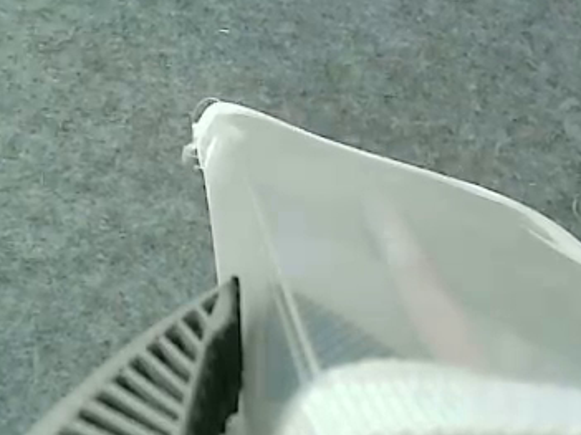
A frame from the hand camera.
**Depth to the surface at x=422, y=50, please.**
33.9 centimetres.

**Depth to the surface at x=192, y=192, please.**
29.2 centimetres.

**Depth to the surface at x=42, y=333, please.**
26.3 centimetres.

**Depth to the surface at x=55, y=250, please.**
27.6 centimetres.

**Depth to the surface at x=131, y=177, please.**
29.3 centimetres.

